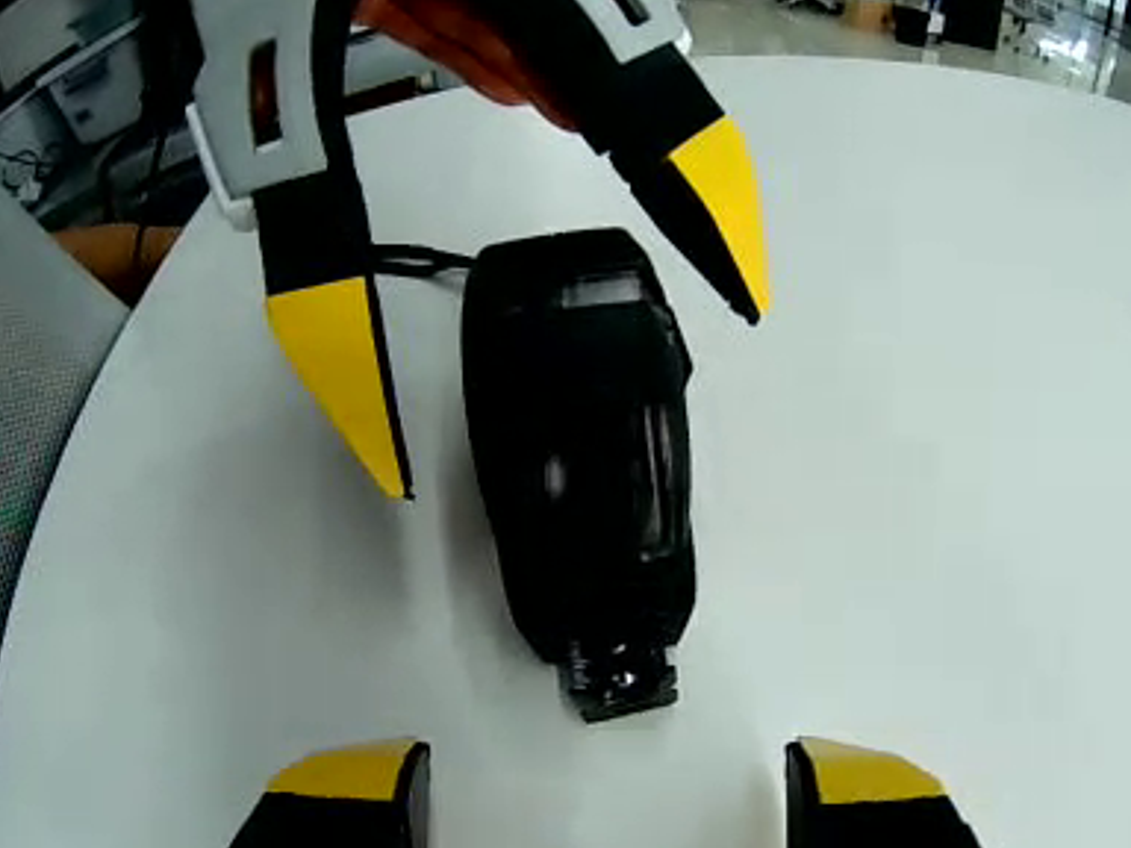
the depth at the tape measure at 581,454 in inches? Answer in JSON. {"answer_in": 4.7}
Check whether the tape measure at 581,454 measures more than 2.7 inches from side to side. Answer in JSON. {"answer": false}
